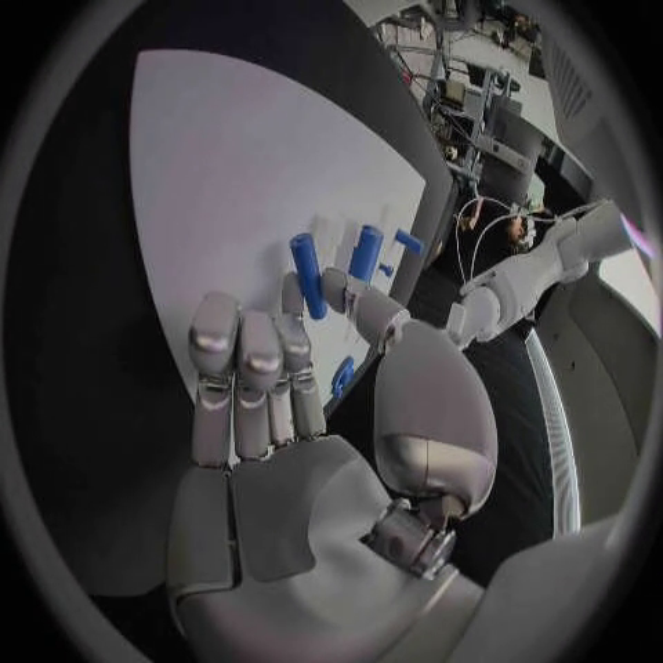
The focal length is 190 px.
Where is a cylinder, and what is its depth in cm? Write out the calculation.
Location: (365, 250)
Edges: (353, 250), (379, 256)
Span in pixels = √((379 − 353)² + (256 − 250)²) = 27 px
Physical span ≈ 2.4 cm
Depth = focal length × physical span / span in pixels = 190 × 2.4 / 27 = 16.9 cm
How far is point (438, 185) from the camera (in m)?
0.355
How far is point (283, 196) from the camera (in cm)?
10.1
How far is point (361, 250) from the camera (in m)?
0.157
